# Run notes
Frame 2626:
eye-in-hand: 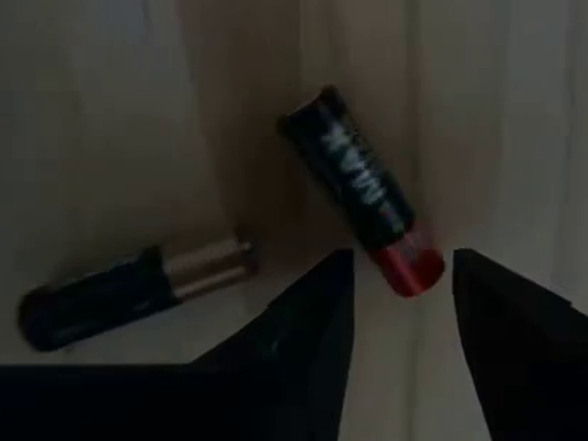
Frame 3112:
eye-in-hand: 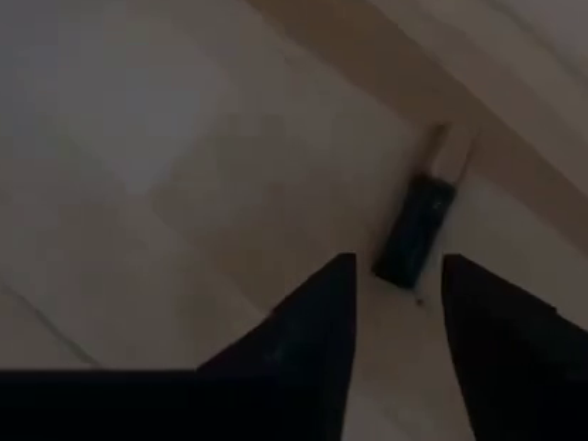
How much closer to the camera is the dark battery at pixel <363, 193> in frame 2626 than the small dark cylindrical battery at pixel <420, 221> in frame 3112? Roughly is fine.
4 centimeters
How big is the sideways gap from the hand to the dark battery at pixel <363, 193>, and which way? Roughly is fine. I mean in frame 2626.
1 centimeter left
